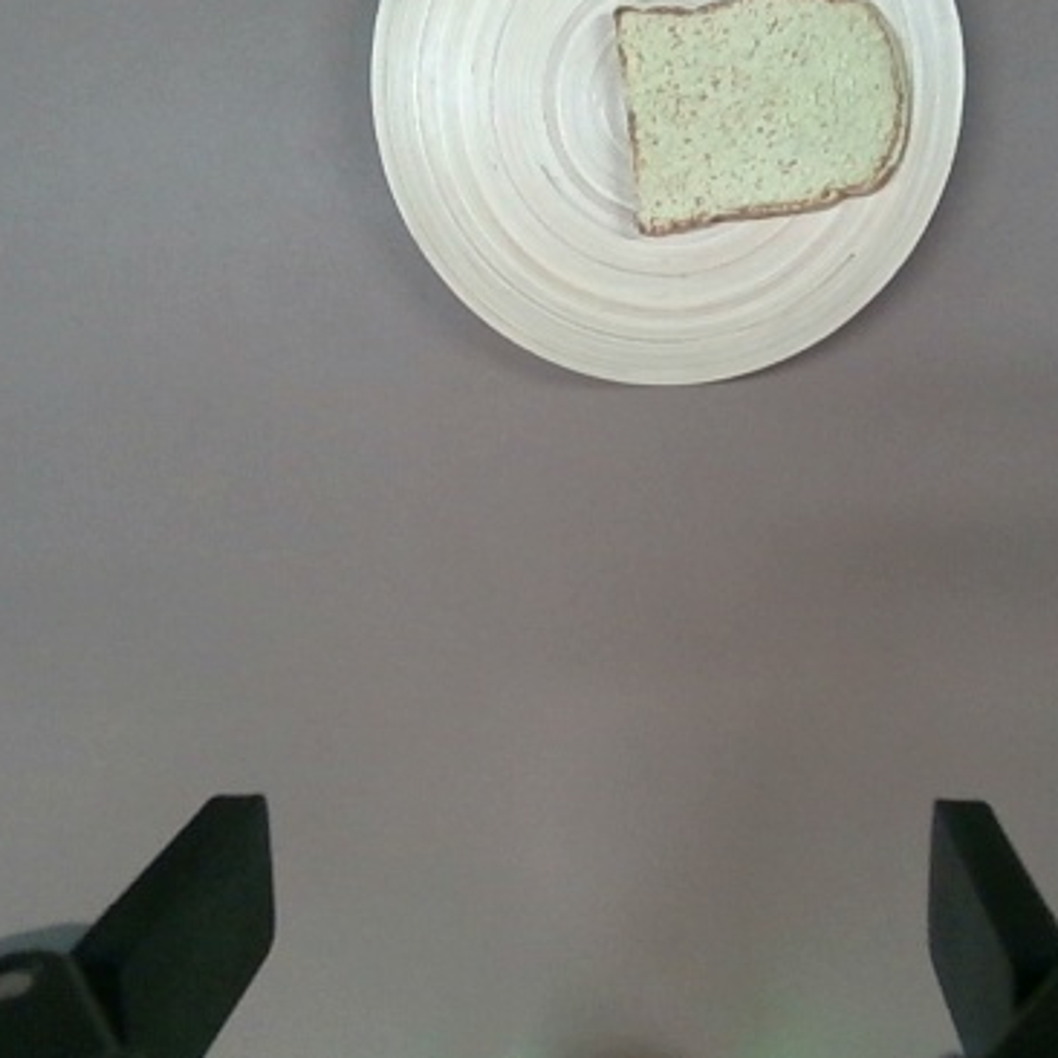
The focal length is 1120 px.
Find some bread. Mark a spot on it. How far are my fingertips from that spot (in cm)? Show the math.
Where the fingertips would meet: at (600, 866), depth ≈ 16.4 cm
Bread: at (761, 96), depth ≈ 57.6 cm
Ahead = object depth - fingertip depth = 57.6 - 16.4 = 41.2 cm
Right of the fingertips ≈ 5.7 cm
Down from the fingertips ≈ -24.1 cm
Straight-line distance = sqrt(ahead^2 + right^2 + down^2) = sqrt(41.2^2 + 5.7^2 + (-24.1)^2) = 48.1 cm
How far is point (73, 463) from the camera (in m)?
0.649
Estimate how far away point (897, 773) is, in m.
0.671
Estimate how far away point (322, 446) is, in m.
0.645
